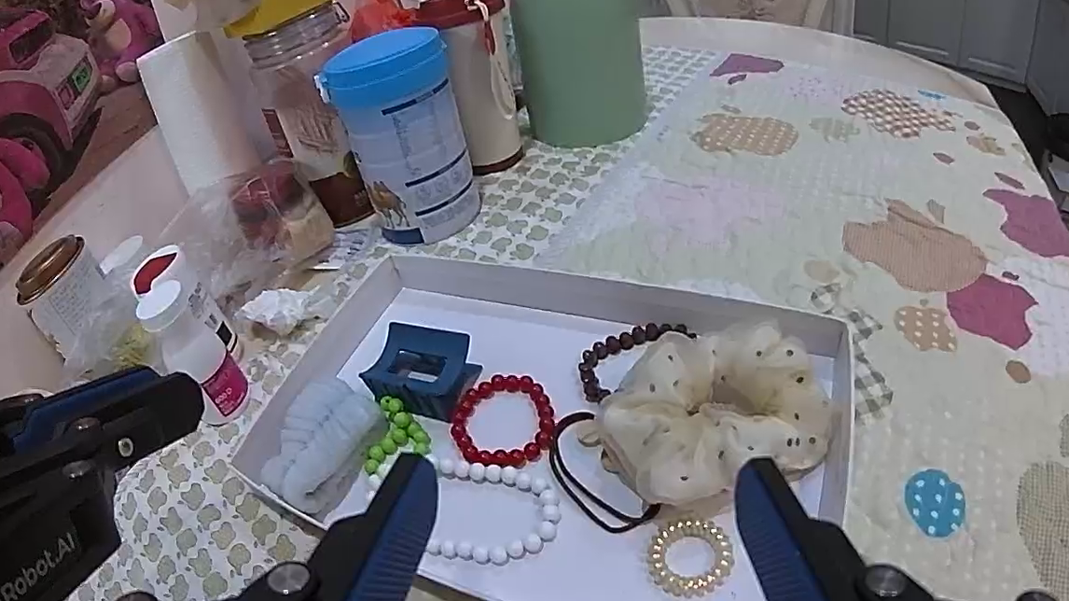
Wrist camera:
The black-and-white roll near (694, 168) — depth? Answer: There isn't a black-and-white roll in this view.
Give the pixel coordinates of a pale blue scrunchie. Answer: (323, 440)
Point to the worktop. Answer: (793, 201)
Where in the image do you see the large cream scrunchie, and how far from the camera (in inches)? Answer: (719, 408), 11.6 in
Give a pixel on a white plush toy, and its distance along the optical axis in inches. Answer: I can't find the white plush toy in this picture.
